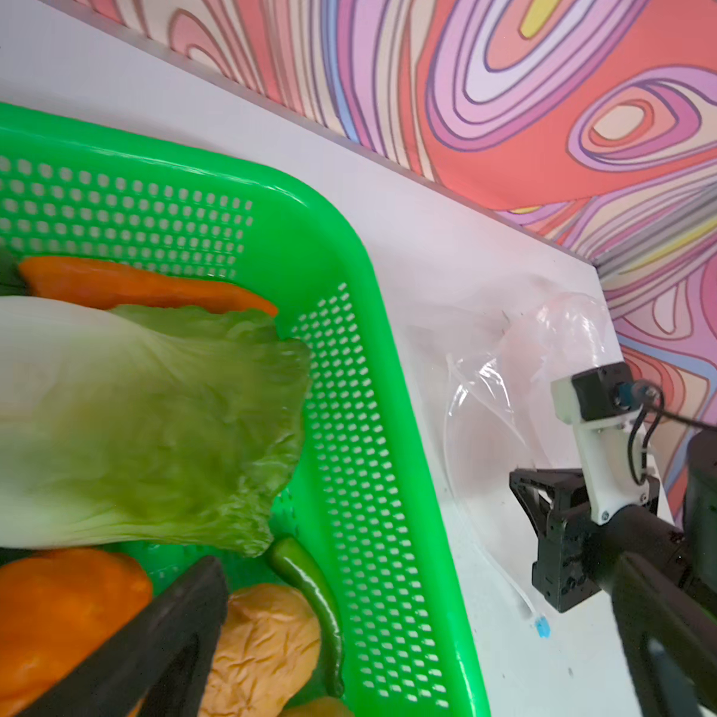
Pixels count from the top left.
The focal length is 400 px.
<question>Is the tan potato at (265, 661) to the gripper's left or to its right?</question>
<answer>Going by the photo, left.</answer>
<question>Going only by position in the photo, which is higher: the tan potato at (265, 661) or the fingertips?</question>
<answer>The fingertips are higher in the photo.</answer>
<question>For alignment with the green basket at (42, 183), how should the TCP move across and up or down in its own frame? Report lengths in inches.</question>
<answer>It's 7.2in to the left and 2.7in up in the gripper's frame.</answer>
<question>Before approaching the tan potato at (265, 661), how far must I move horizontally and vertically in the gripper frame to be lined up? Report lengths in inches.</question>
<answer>The sideways and vertical offset from the gripper's axis to the tan potato at (265, 661) is 2.9in to the left and 5.0in down.</answer>
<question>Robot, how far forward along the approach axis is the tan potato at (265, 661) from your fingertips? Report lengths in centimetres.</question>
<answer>Roughly 5.1cm.</answer>
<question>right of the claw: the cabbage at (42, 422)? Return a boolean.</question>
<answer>False</answer>
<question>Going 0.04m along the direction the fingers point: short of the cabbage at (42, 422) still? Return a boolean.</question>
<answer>True</answer>
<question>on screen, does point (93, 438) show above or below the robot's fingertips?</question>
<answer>Point (93, 438) appears above the robot's fingertips in the 2D image.</answer>
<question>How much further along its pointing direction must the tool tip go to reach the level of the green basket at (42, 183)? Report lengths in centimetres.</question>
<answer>Close to 15.3cm.</answer>
